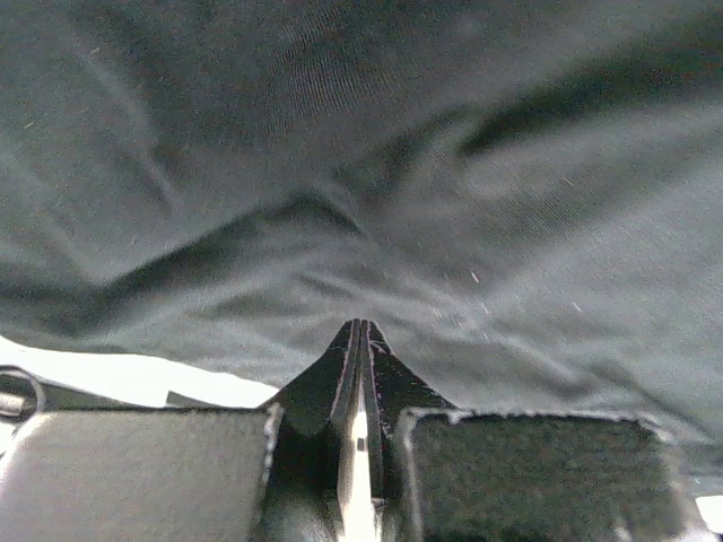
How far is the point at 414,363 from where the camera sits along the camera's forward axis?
0.678 ft

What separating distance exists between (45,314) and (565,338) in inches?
8.31

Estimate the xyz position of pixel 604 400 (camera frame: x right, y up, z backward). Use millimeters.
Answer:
(129, -63, -227)

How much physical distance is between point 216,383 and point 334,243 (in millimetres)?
134

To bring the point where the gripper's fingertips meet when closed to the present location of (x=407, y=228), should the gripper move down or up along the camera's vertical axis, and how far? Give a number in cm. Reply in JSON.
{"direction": "up", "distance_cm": 3.2}

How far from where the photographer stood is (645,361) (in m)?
0.200

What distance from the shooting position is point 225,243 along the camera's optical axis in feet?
0.468

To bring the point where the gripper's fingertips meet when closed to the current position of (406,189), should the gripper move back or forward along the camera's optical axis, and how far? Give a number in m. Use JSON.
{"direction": "back", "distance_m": 0.028}

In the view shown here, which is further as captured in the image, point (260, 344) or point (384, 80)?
point (260, 344)

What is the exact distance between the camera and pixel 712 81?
9.2 cm

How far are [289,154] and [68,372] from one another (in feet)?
0.636

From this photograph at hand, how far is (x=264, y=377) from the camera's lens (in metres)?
0.228

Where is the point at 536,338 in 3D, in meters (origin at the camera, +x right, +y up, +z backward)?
(0.075, -0.025, -0.185)

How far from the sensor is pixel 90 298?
0.168 m

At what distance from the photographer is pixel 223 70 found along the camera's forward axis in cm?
9.5

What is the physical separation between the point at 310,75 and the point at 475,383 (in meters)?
0.170

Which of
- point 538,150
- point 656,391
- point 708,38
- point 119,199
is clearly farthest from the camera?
point 656,391

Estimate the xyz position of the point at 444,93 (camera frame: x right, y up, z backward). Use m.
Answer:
(0.020, 0.041, -0.099)

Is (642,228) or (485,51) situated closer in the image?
(485,51)

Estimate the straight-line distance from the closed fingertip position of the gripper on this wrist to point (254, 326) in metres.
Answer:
0.047

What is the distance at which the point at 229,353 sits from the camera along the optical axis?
8.01 inches

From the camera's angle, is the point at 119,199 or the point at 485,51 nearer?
the point at 485,51

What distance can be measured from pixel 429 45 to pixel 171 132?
64mm

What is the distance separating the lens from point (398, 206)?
0.127m

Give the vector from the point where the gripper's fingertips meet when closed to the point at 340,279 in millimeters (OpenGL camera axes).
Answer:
(-4, 17, -6)

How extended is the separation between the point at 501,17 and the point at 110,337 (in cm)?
18.0

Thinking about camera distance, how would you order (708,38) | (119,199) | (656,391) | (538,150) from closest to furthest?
(708,38), (538,150), (119,199), (656,391)
